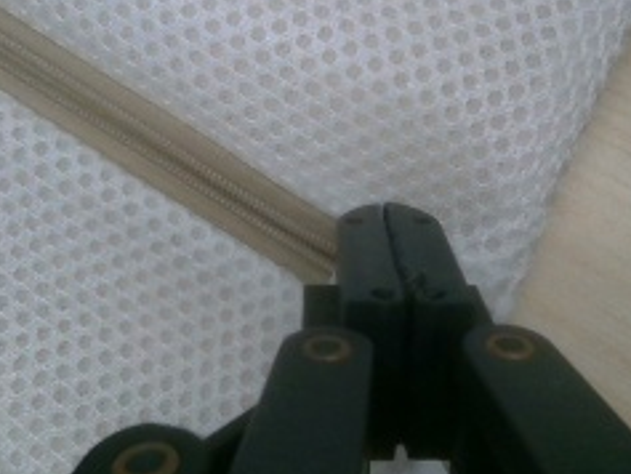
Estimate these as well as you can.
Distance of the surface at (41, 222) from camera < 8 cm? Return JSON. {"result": false}
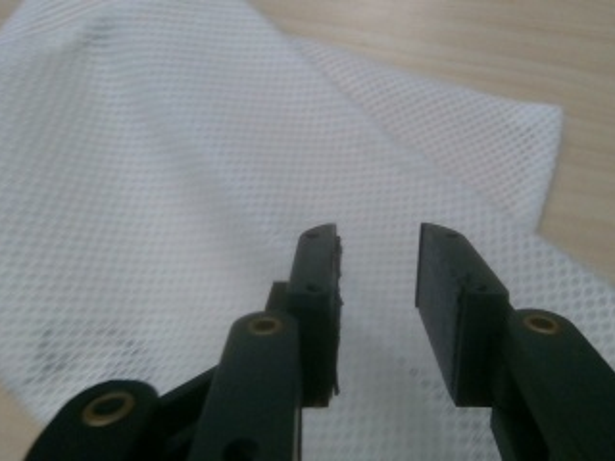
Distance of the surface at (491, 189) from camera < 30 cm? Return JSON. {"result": true}
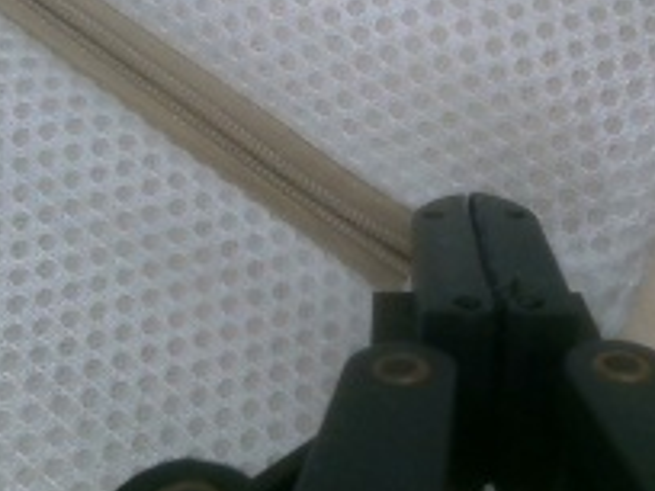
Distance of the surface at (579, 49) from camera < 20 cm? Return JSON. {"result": true}
